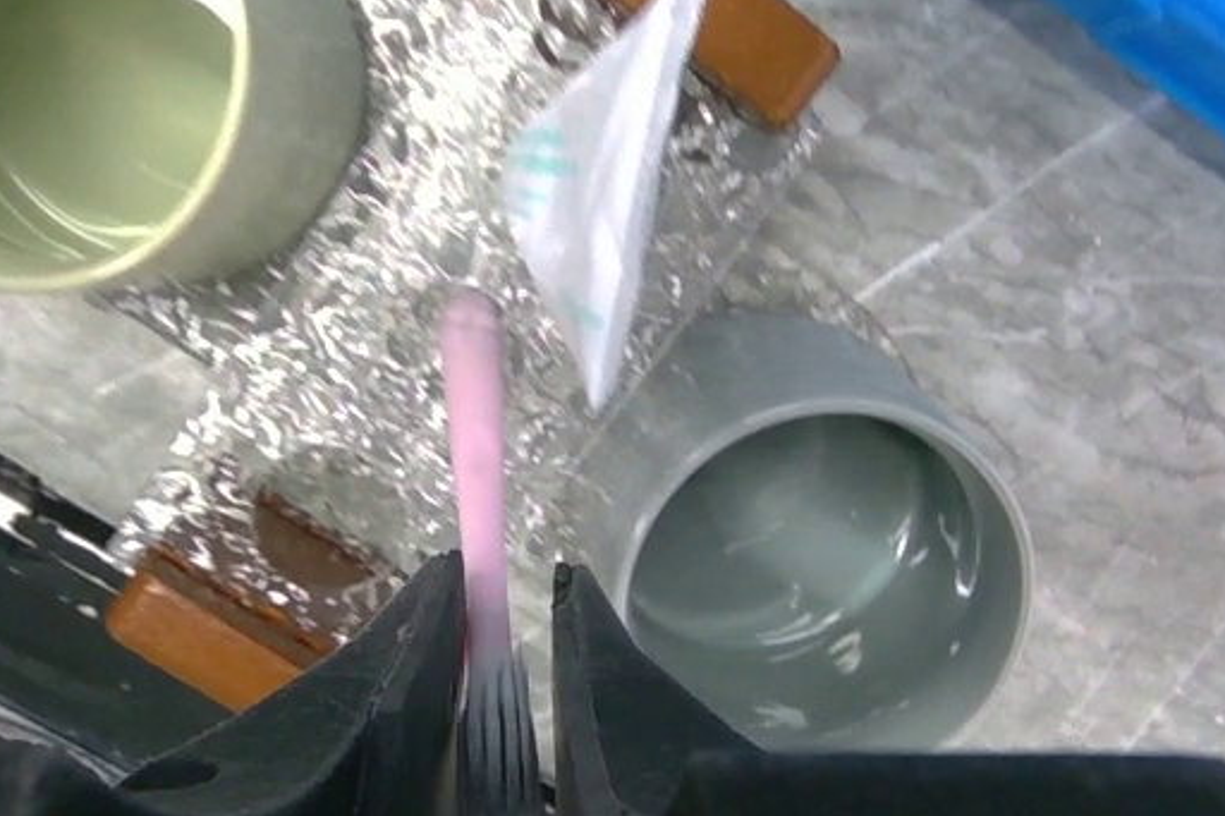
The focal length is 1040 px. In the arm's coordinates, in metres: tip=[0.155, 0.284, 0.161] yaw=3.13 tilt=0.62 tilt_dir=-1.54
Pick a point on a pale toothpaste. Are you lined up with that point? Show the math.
Pale toothpaste: pixel (601, 180)
Spot straight below the gripper: (532, 440)
Gap right in the image ≈ 0.012 m
Gap up in the image ≈ 0.055 m
Image right, in the arm's axes = (cos(yaw), sin(yaw)) = (cos(3.13), sin(3.13)) = (-1.000, 0.012)
Image up, in the arm's axes = (-sin(yaw), cos(yaw)) = (-0.012, -1.000)
Move = gap right × image right + gap up × image up = 0.012 × (-1.000, 0.012) + 0.055 × (-0.012, -1.000) = (-0.013, -0.055) m
New position = tip + move = (0.155, 0.284) + (-0.013, -0.055) = (0.142, 0.229) m
Distance to move = √((-0.013)² + (-0.055)²) = 0.057 m
Lined up (within 0.02 m)? 0.057 ≥ 0.02, so no
